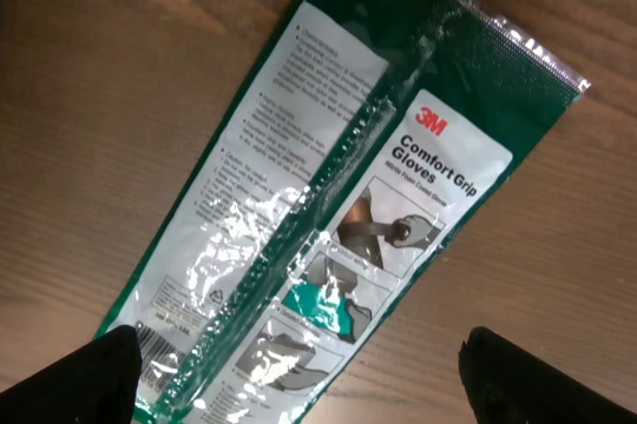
From which side of the photo should a sideways-moving cover start so that the barcode stays visible longer than the package, left or right?

right

Seen from the wrist camera, if the package were carried over to a box held by the gripper, which way would the package move, left or right?

left

A card covers exactly one half of the image, left or right. Which half must it be if the barcode is showing?

right

